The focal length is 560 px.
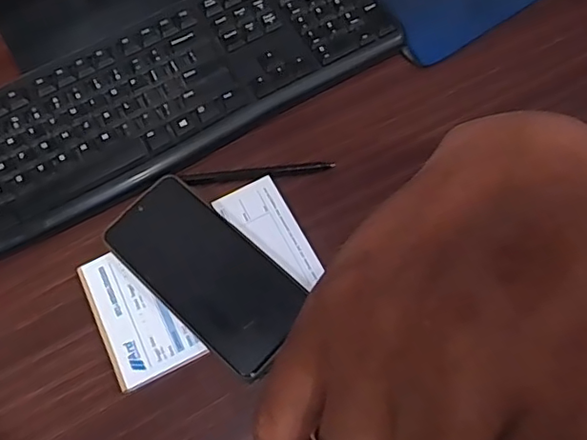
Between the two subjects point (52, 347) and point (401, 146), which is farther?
point (401, 146)

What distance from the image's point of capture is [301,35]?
0.500 m

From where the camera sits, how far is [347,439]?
0.123m

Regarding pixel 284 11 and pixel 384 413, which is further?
pixel 284 11

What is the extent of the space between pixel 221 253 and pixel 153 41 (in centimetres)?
21.8

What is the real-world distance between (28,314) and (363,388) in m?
0.380

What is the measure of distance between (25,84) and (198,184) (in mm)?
187

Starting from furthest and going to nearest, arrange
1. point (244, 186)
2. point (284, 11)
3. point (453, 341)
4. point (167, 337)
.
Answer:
point (284, 11), point (244, 186), point (167, 337), point (453, 341)

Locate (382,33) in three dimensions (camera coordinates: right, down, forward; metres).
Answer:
(0.078, -0.164, 0.497)

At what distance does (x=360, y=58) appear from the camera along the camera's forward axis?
489 mm

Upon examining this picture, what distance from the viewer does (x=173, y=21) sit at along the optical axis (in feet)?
1.686

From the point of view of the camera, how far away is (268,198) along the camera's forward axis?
453 mm

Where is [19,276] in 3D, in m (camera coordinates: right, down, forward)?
(-0.216, 0.045, 0.445)

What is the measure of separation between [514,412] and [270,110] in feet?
1.338

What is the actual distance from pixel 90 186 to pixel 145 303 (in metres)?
0.112

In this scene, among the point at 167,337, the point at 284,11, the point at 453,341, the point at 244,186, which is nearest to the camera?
the point at 453,341

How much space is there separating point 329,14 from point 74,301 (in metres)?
0.325

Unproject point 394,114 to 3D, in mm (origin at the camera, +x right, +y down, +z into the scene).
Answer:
(85, -89, 475)

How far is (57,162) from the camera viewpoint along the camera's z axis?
18.37 inches

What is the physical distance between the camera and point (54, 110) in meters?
0.487

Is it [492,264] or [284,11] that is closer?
[492,264]

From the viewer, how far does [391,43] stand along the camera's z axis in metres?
0.499

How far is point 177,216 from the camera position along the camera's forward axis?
1.418ft
